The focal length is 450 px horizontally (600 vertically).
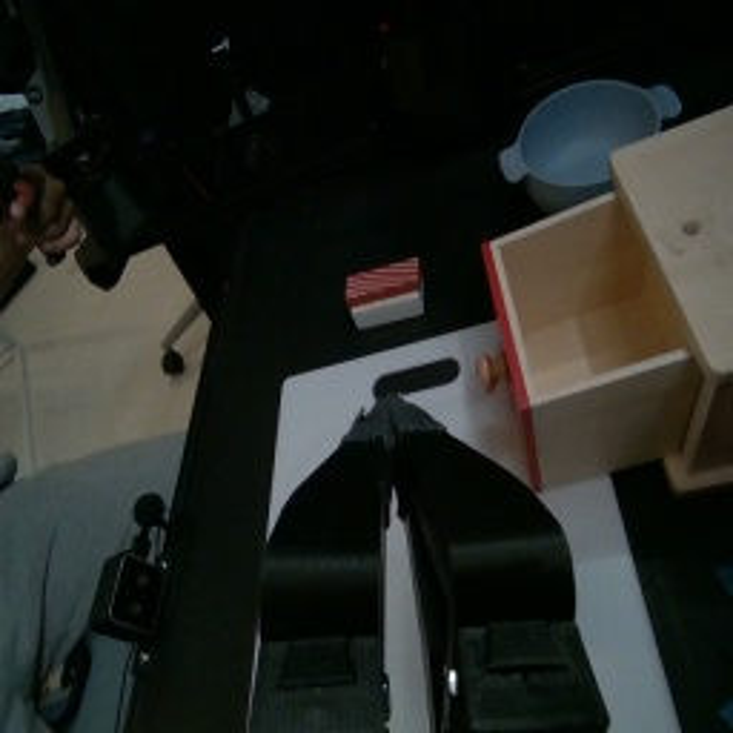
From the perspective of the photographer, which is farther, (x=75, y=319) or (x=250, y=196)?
(x=75, y=319)

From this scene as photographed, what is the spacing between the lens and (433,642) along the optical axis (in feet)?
0.328

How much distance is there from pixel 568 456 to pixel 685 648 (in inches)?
3.82

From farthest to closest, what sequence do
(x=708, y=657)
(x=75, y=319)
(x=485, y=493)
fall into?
(x=75, y=319)
(x=708, y=657)
(x=485, y=493)

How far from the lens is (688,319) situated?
232 millimetres

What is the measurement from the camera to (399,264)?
1.373ft

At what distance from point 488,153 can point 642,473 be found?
0.309 m

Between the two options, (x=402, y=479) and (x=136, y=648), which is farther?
(x=136, y=648)

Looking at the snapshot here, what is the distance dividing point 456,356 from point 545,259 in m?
0.097

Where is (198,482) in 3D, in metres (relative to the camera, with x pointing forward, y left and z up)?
(0.415, 0.159, -0.080)

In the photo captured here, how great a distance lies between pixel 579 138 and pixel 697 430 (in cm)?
25.5

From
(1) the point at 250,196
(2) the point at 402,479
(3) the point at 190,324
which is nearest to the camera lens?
(2) the point at 402,479

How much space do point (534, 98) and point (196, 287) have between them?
63.8 cm

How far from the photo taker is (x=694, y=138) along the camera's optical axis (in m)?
0.280

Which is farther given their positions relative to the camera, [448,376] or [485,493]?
[448,376]

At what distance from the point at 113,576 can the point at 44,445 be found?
4.919 ft

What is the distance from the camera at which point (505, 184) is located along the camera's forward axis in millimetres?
463

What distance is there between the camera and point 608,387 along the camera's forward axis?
0.243m

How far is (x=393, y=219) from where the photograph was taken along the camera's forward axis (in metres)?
0.495

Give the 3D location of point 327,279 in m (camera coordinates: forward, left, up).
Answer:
(0.484, 0.045, 0.071)

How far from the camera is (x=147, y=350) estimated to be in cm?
159.7

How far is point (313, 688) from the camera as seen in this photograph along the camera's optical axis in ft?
0.214

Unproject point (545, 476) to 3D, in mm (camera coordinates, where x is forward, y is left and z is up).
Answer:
(300, -118, -55)
